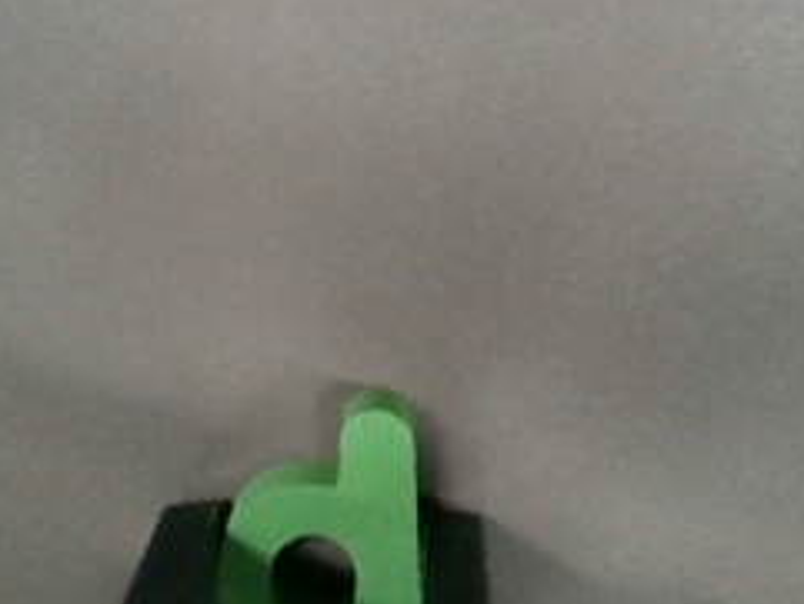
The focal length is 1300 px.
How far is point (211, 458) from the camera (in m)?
0.155
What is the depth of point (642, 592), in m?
0.155
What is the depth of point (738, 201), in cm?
14.7
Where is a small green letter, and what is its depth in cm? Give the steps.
Pixel: (318, 565)
Edges: (228, 528), (418, 528)
Apparent size = 418 - 228 = 190 px
Physical size: about 2.2 cm
Distance = focal length * physical size / apparent size = 1300 * 2.2 / 190 = 15.1 cm
